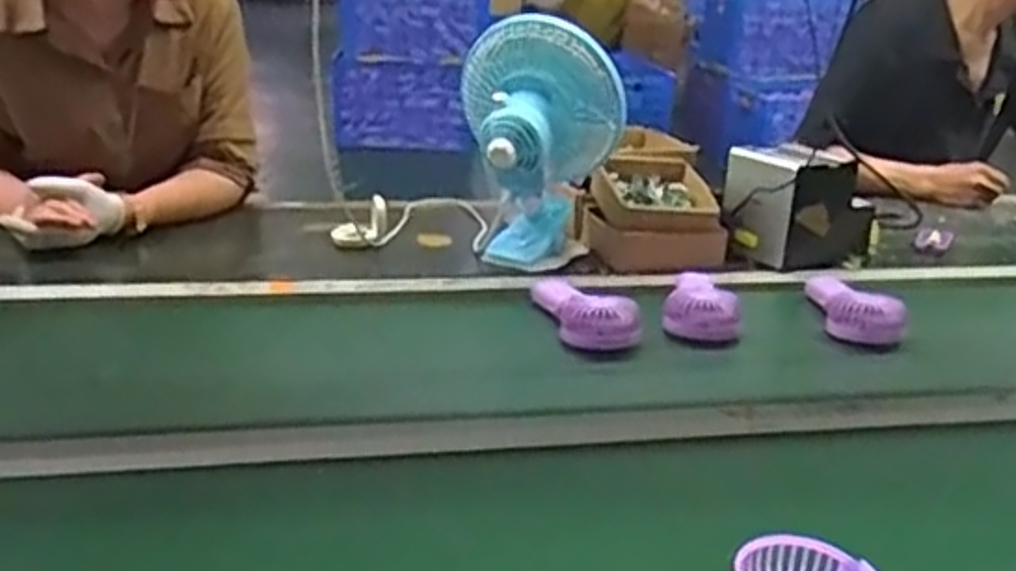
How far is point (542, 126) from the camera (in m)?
1.249
